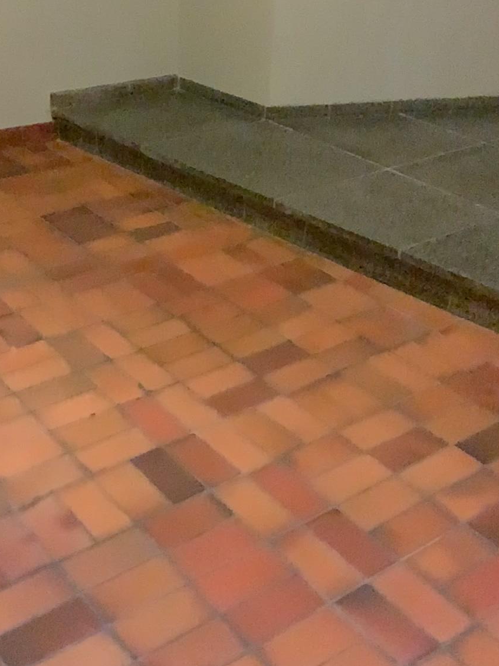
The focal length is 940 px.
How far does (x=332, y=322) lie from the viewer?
9.60 ft

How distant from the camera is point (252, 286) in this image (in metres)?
3.10

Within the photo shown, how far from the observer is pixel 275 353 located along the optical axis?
2.76 m

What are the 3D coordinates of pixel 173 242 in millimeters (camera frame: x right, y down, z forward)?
(-273, -324, 3357)

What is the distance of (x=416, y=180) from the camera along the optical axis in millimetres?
3610

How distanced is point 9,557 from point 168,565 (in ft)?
1.10

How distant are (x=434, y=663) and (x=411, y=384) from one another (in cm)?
95

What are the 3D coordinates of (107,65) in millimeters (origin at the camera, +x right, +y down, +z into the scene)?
(-665, -1250, 4292)

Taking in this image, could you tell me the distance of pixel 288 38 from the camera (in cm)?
402

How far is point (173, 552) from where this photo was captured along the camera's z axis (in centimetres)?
205

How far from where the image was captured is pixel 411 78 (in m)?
4.31

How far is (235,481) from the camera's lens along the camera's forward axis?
2.27m

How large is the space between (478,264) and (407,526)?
1.15 metres

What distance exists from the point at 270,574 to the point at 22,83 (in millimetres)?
2815

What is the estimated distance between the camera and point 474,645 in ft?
6.18

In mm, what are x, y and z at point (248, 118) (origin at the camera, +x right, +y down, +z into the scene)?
(-2, -947, 4113)
